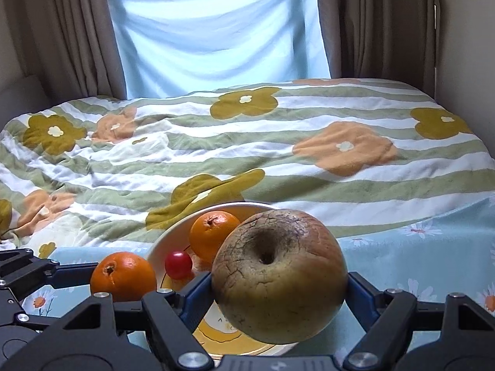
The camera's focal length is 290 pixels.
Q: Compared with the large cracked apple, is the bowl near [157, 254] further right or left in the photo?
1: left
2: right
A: 1: left
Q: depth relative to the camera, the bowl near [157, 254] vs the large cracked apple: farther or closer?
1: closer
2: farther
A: 2: farther
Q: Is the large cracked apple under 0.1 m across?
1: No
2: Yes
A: 2: Yes
